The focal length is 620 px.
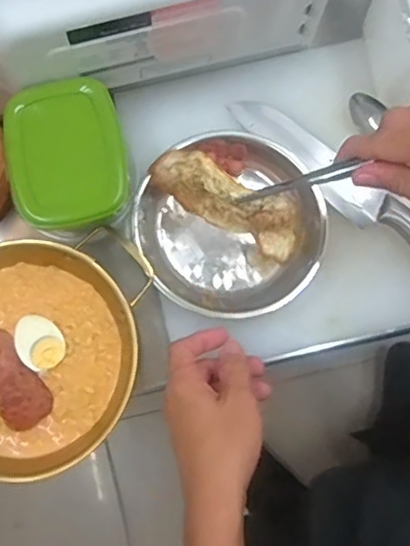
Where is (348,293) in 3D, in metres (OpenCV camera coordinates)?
(0.122, 0.016, 0.552)

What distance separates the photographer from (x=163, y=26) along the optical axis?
1.463 ft

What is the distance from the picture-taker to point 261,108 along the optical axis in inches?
22.32

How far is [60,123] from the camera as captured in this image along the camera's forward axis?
17.99 inches

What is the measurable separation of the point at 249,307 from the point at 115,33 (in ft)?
0.82

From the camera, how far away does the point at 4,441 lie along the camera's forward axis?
50.7cm

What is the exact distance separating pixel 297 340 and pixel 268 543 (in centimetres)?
21.4

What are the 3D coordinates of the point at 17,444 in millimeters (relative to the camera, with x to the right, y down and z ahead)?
(-153, 138, 507)

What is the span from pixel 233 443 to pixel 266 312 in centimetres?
13.8

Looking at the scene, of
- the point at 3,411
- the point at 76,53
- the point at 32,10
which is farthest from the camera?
the point at 3,411

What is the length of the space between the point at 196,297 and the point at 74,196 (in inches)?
5.28

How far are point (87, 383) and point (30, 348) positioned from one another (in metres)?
0.06

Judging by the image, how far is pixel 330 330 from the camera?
55.0 cm

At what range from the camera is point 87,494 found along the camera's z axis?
121.4 cm

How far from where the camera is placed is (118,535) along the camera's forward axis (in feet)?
3.96

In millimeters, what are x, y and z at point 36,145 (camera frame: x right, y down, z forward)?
(-129, -97, 454)

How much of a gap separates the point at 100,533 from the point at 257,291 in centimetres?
85.0

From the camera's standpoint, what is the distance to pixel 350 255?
55.2 cm

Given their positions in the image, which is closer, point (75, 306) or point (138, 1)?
point (138, 1)

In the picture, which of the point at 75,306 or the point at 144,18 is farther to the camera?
the point at 75,306

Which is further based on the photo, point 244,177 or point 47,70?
point 244,177

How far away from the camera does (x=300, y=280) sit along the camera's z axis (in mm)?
544

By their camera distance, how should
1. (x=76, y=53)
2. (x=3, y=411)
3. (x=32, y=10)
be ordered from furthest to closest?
(x=3, y=411)
(x=76, y=53)
(x=32, y=10)
